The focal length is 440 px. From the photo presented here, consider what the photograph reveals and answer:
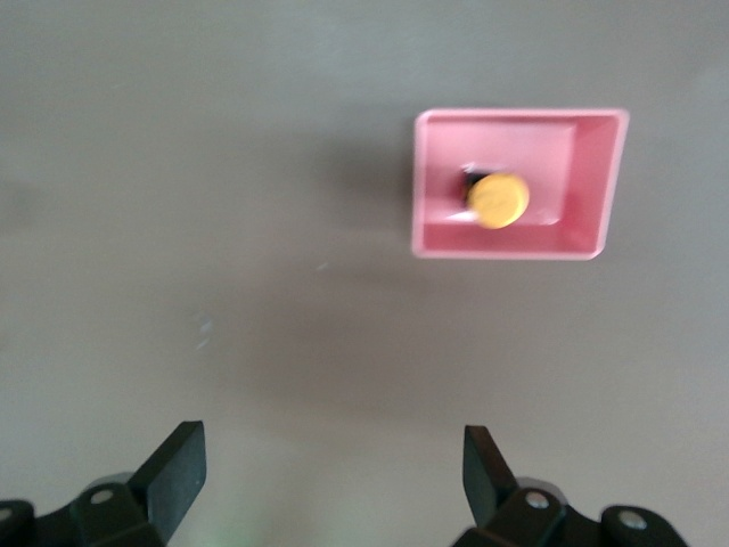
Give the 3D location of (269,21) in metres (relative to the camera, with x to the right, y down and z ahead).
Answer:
(-0.080, -0.207, 0.357)

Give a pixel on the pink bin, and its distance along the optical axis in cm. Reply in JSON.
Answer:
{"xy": [432, 194], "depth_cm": 40.0}

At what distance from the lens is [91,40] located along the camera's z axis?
36.8 centimetres

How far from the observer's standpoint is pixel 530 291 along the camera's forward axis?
16.95 inches

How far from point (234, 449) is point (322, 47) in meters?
0.444

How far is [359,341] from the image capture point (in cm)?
46.0

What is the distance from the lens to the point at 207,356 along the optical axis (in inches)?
18.77

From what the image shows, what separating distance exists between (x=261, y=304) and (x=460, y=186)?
0.749 ft

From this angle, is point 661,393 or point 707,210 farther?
point 661,393

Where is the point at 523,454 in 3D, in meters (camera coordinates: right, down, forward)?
(0.179, 0.205, 0.502)

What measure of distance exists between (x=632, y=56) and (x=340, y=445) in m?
0.475

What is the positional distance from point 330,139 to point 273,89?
0.063 m

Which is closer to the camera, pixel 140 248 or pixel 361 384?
pixel 140 248

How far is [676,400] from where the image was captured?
1.529 feet

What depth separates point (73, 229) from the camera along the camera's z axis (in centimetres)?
43.2

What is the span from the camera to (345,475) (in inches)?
20.81

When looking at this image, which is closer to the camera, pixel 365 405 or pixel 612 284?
pixel 612 284

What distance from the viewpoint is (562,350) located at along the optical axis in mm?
452
